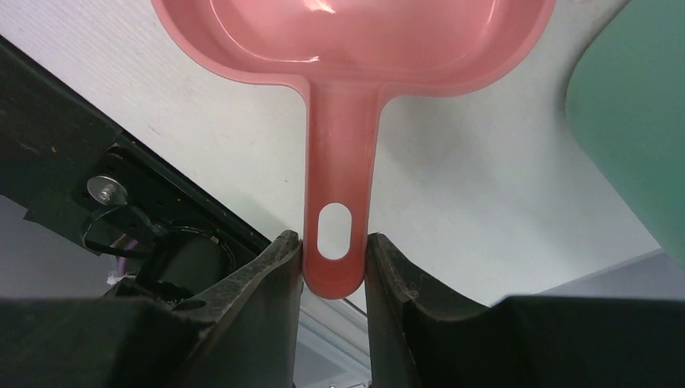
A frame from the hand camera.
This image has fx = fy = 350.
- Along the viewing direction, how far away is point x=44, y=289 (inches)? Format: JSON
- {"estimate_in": 14.2}
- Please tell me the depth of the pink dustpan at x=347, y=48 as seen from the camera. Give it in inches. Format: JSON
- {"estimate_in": 5.6}
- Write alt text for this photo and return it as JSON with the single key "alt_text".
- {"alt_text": "Close view of a dark gripper at the handle of a glossy pink utensil, above a whitish surface with a green object to the right."}
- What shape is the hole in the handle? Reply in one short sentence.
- The hole is an elongated oval.
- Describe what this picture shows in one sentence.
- A dark two-fingered gripper is at the handle end of a shiny pink scoop-like utensil over a pale surface, with a green object on the right and a black frame on the left.
